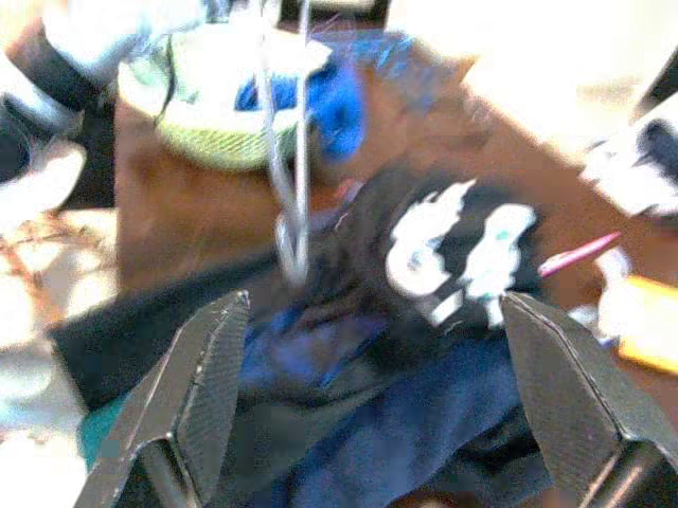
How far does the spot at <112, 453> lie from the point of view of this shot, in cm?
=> 6.5 cm
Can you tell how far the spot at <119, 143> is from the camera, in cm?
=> 53.4 cm
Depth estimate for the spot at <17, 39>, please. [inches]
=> 11.8 in
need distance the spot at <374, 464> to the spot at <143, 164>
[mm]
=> 434 mm
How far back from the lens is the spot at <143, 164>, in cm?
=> 51.6 cm
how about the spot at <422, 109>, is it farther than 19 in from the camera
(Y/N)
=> Y
